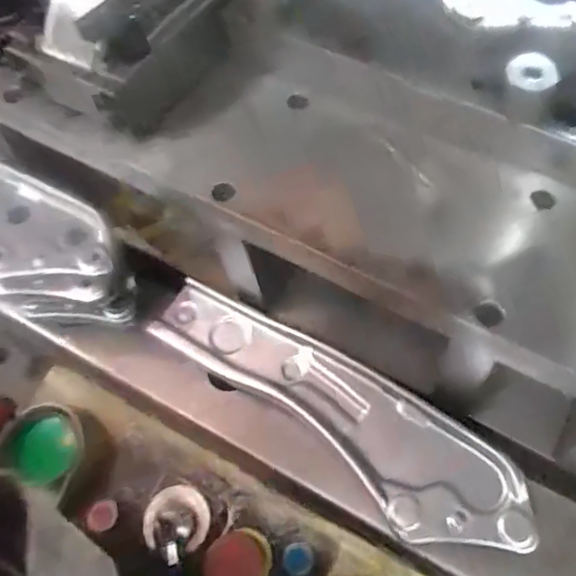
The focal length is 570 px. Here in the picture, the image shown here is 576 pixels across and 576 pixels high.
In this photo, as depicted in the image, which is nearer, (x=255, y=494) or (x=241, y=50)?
(x=241, y=50)

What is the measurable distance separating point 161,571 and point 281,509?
0.128 m

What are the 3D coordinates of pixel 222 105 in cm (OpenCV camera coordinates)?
(-6.0, -17.3, 54.3)

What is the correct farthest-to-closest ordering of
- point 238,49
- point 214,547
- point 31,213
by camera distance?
point 31,213, point 214,547, point 238,49

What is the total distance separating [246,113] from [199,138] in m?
0.050

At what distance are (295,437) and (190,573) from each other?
0.538 ft

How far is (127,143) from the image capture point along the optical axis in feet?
1.729

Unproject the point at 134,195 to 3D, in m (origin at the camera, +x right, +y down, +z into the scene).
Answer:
(-0.188, -0.118, 0.744)

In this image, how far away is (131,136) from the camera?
53.0 centimetres

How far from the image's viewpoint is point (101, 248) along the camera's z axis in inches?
23.94

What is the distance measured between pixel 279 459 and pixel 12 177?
43.9 centimetres

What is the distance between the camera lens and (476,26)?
464 mm

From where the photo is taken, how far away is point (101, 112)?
51.7 cm

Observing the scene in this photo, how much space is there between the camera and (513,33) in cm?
45.0

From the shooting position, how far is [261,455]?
24.34 inches

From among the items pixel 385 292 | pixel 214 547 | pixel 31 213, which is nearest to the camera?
pixel 385 292

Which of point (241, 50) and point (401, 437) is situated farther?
point (401, 437)

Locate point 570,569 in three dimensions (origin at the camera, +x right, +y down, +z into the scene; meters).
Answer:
(0.263, 0.262, 0.511)

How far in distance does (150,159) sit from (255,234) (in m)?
0.124

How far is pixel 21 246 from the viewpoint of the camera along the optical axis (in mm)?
626

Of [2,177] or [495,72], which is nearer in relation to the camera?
[495,72]

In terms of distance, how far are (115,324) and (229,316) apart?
0.142 m

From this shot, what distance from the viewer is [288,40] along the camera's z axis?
1.690 feet
